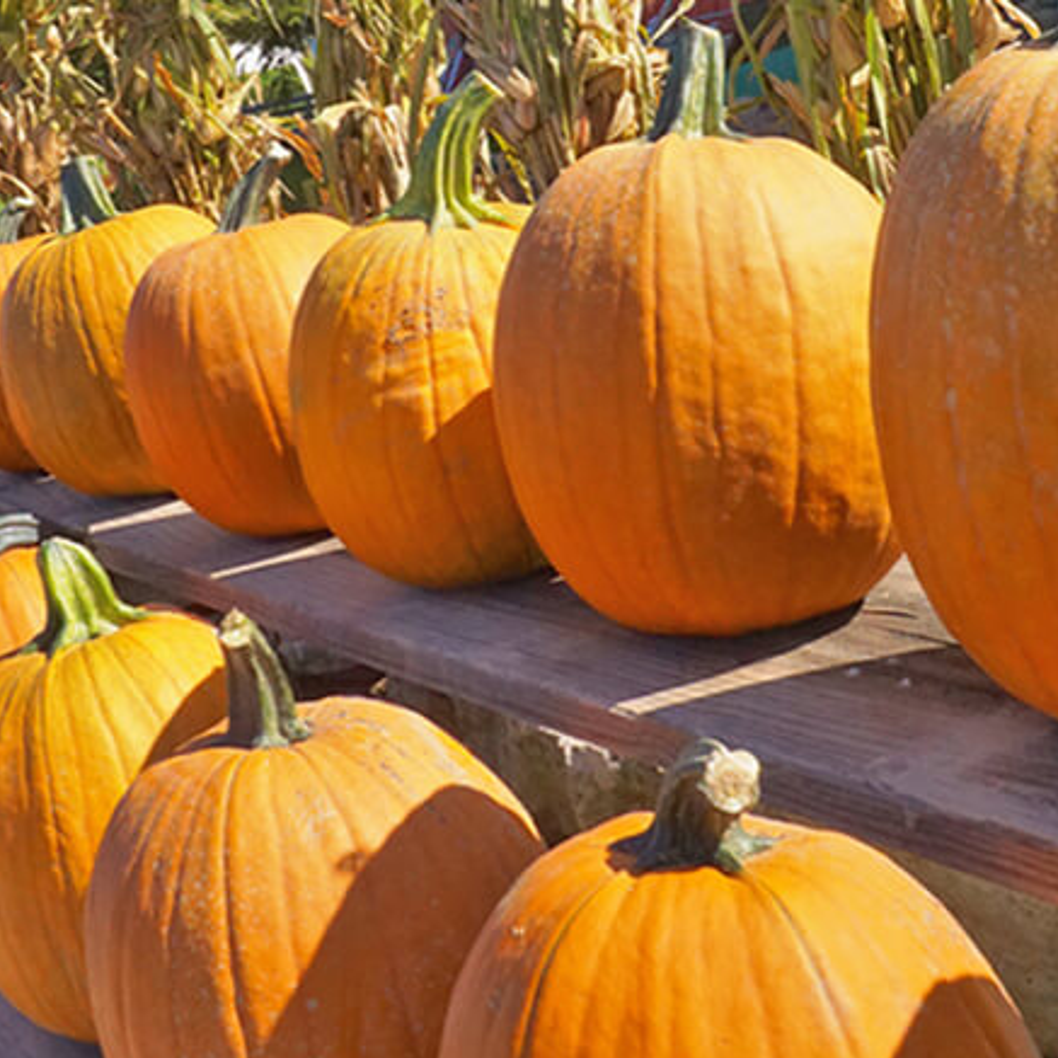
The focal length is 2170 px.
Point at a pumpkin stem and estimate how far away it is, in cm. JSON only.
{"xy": [451, 163], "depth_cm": 152.7}
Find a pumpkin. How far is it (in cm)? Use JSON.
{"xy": [698, 374], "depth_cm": 127.3}
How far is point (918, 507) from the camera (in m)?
1.160
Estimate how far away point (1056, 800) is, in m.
1.095
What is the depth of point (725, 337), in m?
1.271
